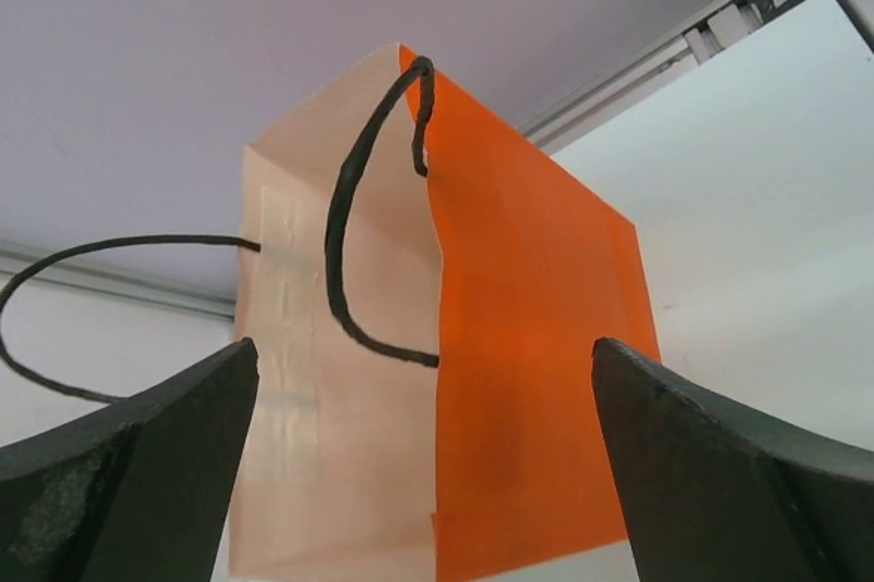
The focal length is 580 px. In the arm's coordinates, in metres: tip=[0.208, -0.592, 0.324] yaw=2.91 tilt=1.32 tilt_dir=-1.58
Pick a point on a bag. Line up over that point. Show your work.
Bag: at (502, 488)
Going straight down, the gripper lands at: (737, 440)
Error right in the picture ~ -0.027 m
Error up in the picture ~ -0.030 m
Picture right, in the arm's axes = (cos(yaw), sin(yaw)) = (cos(2.91), sin(2.91)) = (-0.973, 0.230)
Picture up, in the arm's axes = (-sin(yaw), cos(yaw)) = (-0.230, -0.973)
Move = error right * picture right + error up * picture up = -0.027 * (-0.973, 0.230) + (-0.030) * (-0.230, -0.973) = (0.033, 0.023) m
New position = tip + move = (0.208, -0.592) + (0.033, 0.023) = (0.241, -0.569) m
Distance to move = sqrt(0.033**2 + 0.023**2) = 0.040 m
Lined up already (within 0.02 m)? 0.040 >= 0.02, so no
